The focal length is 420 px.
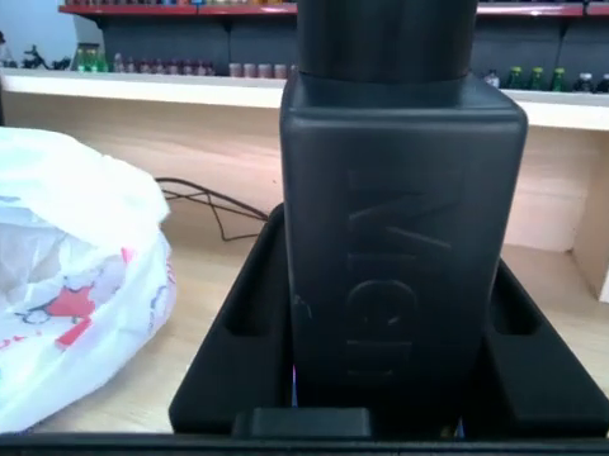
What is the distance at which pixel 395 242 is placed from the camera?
63 millimetres

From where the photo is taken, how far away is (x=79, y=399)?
0.930 feet

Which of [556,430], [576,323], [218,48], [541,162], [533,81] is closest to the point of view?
[556,430]

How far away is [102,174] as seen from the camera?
1.164 feet

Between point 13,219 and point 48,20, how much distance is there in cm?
229.0

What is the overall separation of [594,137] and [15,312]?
22.09 inches

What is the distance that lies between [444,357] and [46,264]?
0.444m

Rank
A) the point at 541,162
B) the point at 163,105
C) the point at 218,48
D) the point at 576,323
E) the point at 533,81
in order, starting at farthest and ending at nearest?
the point at 218,48 → the point at 533,81 → the point at 163,105 → the point at 541,162 → the point at 576,323

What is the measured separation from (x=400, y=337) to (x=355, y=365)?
10mm

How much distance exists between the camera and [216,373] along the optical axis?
72mm

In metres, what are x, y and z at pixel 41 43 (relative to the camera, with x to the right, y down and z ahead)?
(-1.354, -0.955, 2.249)

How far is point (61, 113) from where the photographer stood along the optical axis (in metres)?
0.632

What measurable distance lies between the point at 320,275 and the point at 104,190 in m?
0.334

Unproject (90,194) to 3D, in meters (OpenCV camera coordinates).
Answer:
(-0.177, -0.028, 0.360)

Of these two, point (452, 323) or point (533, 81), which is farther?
point (533, 81)

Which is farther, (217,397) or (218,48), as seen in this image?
(218,48)

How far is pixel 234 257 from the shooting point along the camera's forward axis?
1.524ft

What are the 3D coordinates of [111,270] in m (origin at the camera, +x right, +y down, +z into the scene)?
(-0.175, 0.039, 0.392)

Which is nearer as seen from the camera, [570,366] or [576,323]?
[570,366]

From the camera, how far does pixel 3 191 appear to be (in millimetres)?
364

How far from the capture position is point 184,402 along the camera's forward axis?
0.221 ft

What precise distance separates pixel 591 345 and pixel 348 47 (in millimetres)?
357

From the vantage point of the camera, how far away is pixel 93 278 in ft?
1.287
